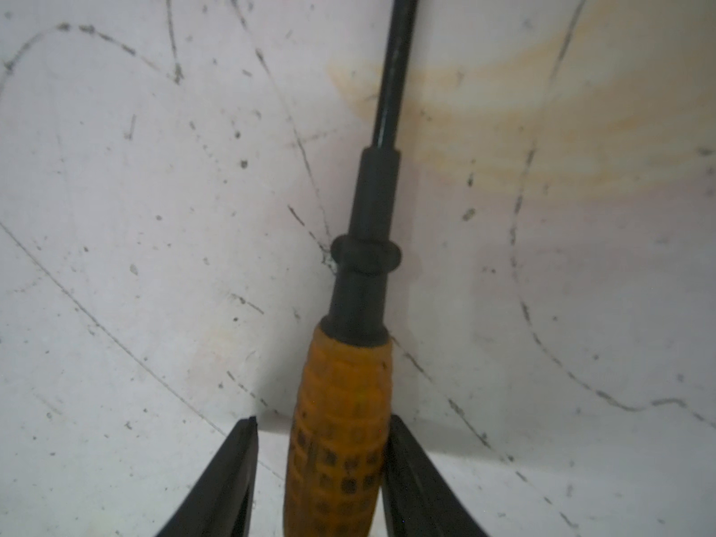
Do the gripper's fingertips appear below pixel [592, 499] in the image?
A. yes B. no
B

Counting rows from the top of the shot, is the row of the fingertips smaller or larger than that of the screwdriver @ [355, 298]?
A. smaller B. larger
B

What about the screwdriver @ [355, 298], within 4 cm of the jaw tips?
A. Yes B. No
B

